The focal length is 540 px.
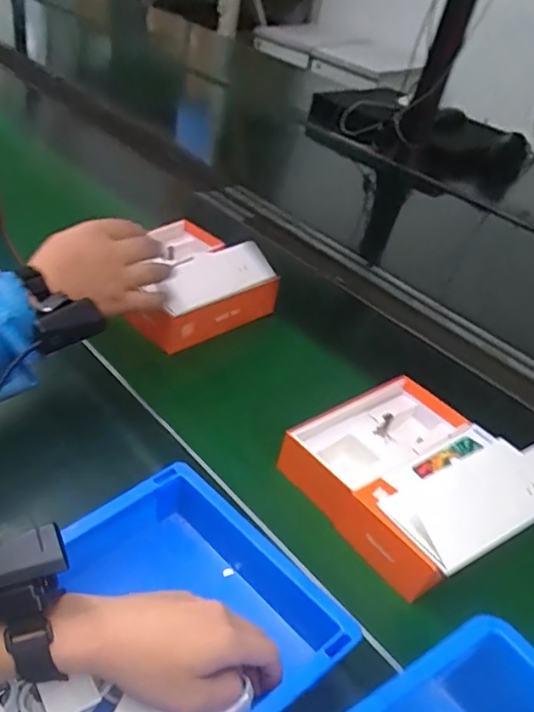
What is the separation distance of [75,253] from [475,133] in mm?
1218

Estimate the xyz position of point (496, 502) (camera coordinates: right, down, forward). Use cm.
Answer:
(19.8, 13.7, 49.7)

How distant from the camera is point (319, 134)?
4.888 ft

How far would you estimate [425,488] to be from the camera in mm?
505

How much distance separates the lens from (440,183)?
4.546 ft

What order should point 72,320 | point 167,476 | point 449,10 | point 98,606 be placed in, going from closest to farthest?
1. point 98,606
2. point 167,476
3. point 72,320
4. point 449,10

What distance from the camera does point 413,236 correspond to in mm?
1465

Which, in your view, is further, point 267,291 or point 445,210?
point 445,210

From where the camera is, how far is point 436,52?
1.27 meters

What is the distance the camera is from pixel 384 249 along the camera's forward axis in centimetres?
150.5

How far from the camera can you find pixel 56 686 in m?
0.29

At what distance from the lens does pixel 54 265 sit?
1.868 ft

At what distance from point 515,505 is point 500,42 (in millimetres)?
1140

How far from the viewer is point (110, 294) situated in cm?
57.6

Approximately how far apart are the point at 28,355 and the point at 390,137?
1.14 metres

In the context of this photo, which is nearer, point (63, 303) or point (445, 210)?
point (63, 303)

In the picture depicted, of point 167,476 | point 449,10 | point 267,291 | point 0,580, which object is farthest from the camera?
point 449,10

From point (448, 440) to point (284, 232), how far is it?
57.3 centimetres

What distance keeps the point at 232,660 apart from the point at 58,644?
106 millimetres

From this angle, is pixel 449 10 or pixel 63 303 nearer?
pixel 63 303

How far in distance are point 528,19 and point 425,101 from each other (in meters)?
0.23

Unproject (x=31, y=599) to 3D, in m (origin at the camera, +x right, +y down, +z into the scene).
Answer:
(-0.133, 0.138, 0.267)

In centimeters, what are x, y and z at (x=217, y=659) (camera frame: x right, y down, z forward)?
(-2.8, 18.3, 29.0)
